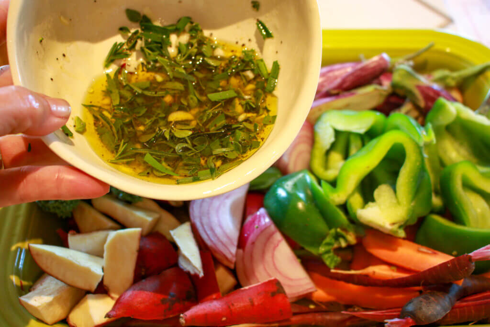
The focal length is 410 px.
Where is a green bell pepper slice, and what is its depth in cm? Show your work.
Position in the image: (385, 194)
Edge pixels: (351, 156), (425, 215)
Apparent size = √((425 − 351)² + (215 − 156)²) = 95 px
Physical size ≈ 5.4 cm
Depth = focal length × physical size ÷ apparent size = 410 × 5.4 ÷ 95 = 23.3 cm
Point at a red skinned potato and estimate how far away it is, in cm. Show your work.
Position in the image: (157, 297)
Edge pixels: (105, 315), (192, 286)
Apparent size = √((192 − 105)² + (315 − 286)²) = 92 px
Physical size ≈ 4.8 cm
Depth = focal length × physical size ÷ apparent size = 410 × 4.8 ÷ 92 = 21.4 cm
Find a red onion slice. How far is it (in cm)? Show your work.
Position in the image: (269, 258)
Edge pixels: (244, 223), (302, 296)
Apparent size = √((302 − 244)² + (296 − 223)²) = 93 px
Physical size ≈ 5.4 cm
Depth = focal length × physical size ÷ apparent size = 410 × 5.4 ÷ 93 = 23.8 cm
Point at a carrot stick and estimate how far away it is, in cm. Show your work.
Position in the image: (361, 293)
Edge pixels: (315, 285), (417, 295)
Apparent size = √((417 − 315)² + (295 − 285)²) = 102 px
Physical size ≈ 6.0 cm
Depth = focal length × physical size ÷ apparent size = 410 × 6.0 ÷ 102 = 24.1 cm
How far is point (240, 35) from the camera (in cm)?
22.1
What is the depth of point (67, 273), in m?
0.216
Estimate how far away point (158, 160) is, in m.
0.189
